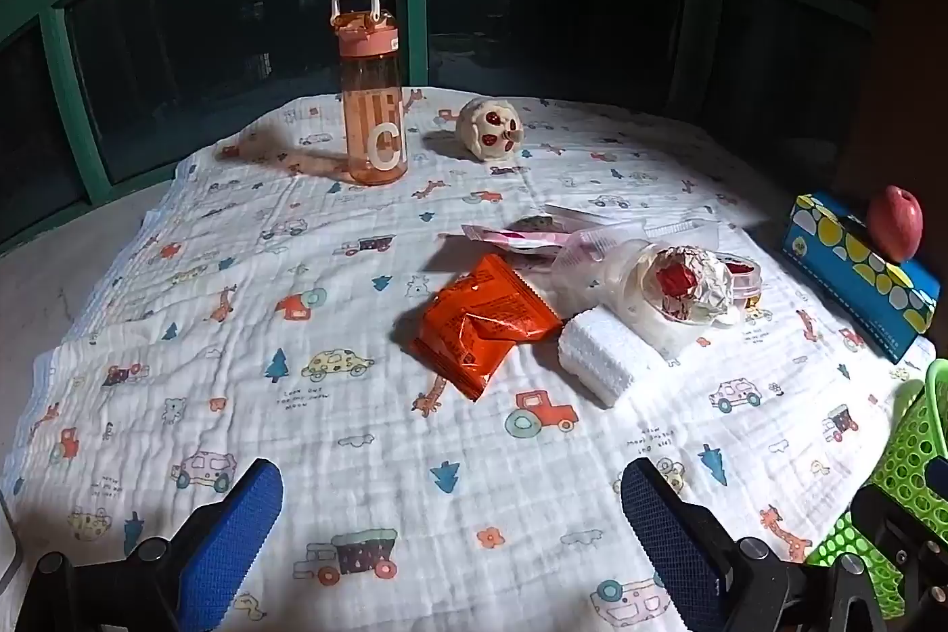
If y coordinates were measured upward from the bottom edge of the photo, which of the white foam block at (x=605, y=356) or the round spotted toy would have the larger y? Return JSON. Answer: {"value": "the round spotted toy"}
Is it correct to say that the pink wrapper at (x=517, y=239) sits farther from the camera than the round spotted toy? Return JSON. Answer: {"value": "no"}
A laser rangefinder at the camera fires one pulse that strikes both the round spotted toy and the white foam block at (x=605, y=356). Does the reflection off the round spotted toy come back earlier? Return JSON. Answer: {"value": "no"}
